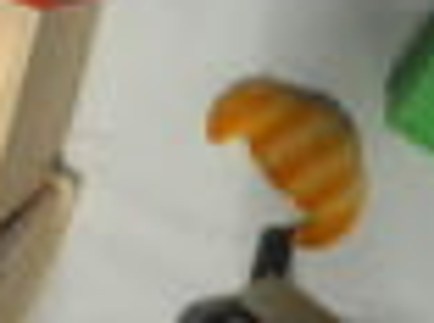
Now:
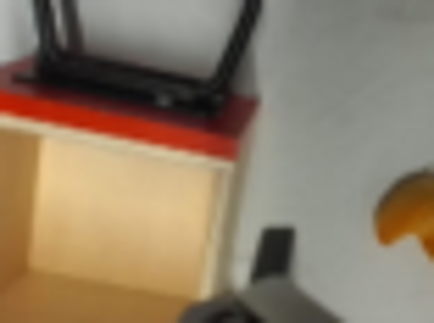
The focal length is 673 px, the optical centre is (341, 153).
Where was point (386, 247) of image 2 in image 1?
[215, 146]
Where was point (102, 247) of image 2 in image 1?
out of view
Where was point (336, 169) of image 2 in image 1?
[176, 61]
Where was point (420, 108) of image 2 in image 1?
[262, 14]
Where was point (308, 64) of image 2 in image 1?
out of view
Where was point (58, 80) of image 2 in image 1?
out of view
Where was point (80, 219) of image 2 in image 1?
out of view
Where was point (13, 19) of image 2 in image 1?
out of view
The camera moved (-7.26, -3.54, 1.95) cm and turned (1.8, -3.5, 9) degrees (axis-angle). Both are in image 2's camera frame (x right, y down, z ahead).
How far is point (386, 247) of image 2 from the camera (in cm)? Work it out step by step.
Match in image 1: (215, 146)
Lens distortion: small
Without the rotation = (215, 146) rotated by (-1.8, 3.5, -9) degrees = (259, 183)
Shift in x = 259 − 386 = -127 px
Pixels from centre = 259 − 341 = -82 px
Depth = (focal length × move right − pixels from centre × move ahead) / shift = (673 × (-7.26) − (-82) × 1.95) / (-127) = (-4885.98 − (-159.9)) / (-127) = -4726.08 / (-127) = 37.2 cm
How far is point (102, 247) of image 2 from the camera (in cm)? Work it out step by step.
Match in image 1: out of view, so can't triangulate
Depth ≈ 37.4 cm
